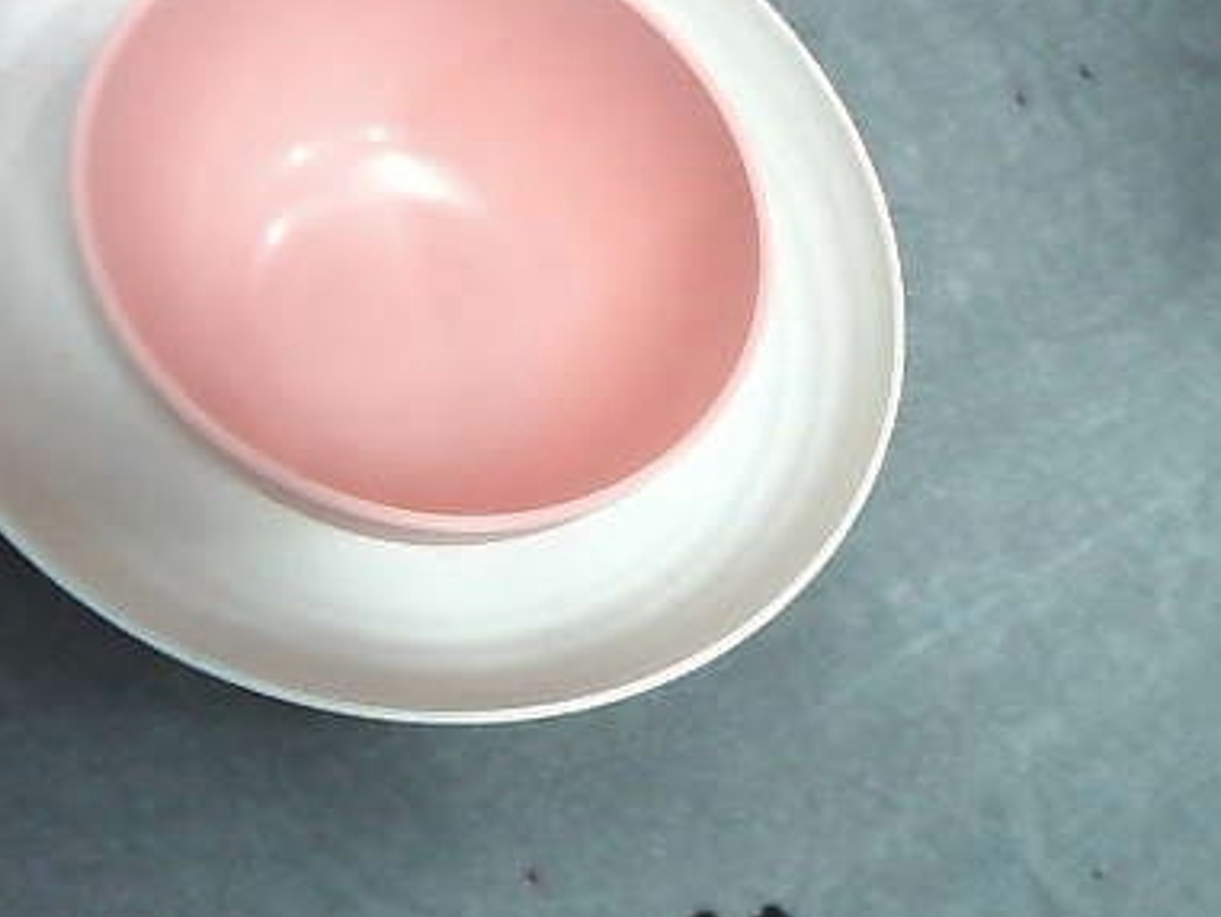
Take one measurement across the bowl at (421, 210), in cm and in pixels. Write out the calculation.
Physical size ≈ 12.0 cm
Opposite edges: (119, 40), (723, 385)
Size in pixels = √((723 − 119)² + (385 − 40)²) = 696 px
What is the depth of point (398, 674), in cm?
24.5
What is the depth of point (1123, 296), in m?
0.38
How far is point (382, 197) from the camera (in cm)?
30.4
